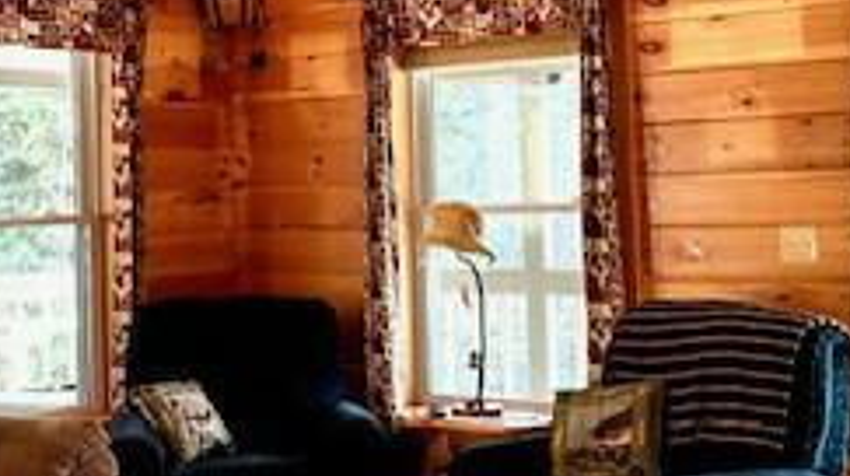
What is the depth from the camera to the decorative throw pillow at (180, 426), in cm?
511.3
